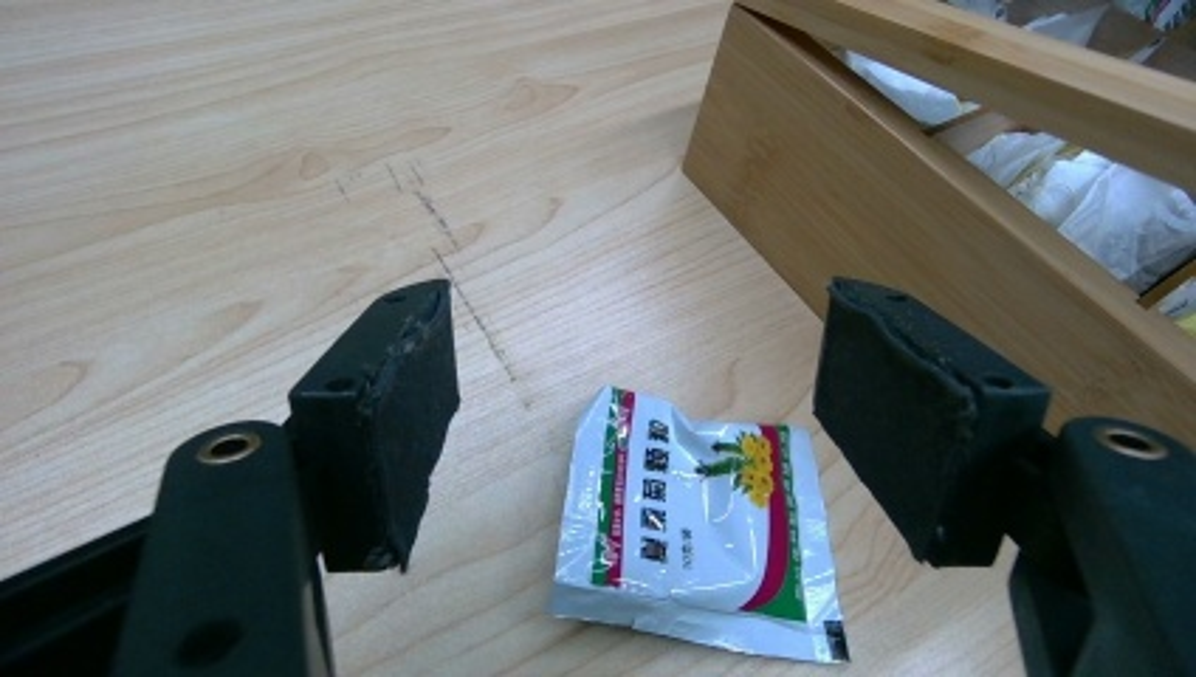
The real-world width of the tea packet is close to 7.8 cm.
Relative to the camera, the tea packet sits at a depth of 17.0 cm.
